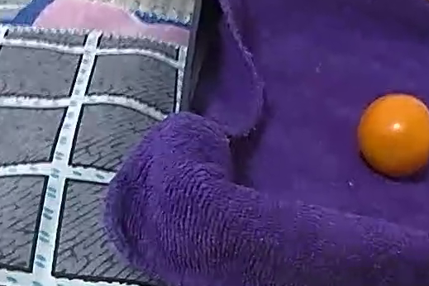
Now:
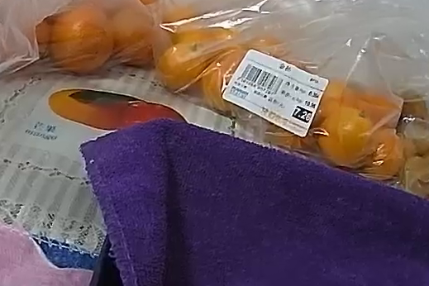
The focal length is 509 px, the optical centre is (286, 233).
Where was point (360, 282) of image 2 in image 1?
[378, 51]
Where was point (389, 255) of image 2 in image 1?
[399, 36]
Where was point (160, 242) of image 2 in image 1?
out of view
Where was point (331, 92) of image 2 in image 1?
out of view
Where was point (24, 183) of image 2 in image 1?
out of view
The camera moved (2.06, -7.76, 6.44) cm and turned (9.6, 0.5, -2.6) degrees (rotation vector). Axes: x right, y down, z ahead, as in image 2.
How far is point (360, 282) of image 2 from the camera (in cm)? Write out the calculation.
Match in image 1: (378, 51)
Lens distortion: too large to triangulate
Depth by eye: about 22.9 cm
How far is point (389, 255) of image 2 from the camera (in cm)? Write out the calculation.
Match in image 1: (399, 36)
Lens distortion: too large to triangulate
Depth by eye: about 24.2 cm
